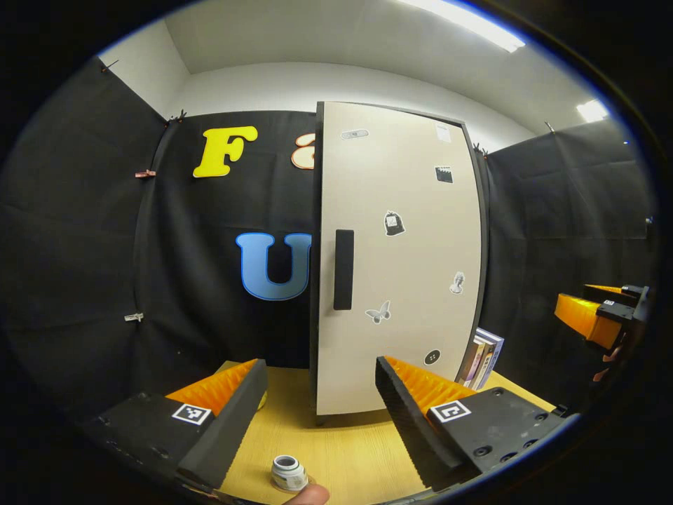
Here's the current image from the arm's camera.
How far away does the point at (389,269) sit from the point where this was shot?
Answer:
Approximately 14.2 inches.
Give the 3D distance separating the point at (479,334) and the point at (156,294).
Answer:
Approximately 49.6 inches.
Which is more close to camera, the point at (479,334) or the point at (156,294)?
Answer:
The point at (479,334).
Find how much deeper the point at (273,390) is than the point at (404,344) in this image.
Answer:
Approximately 9.9 inches.
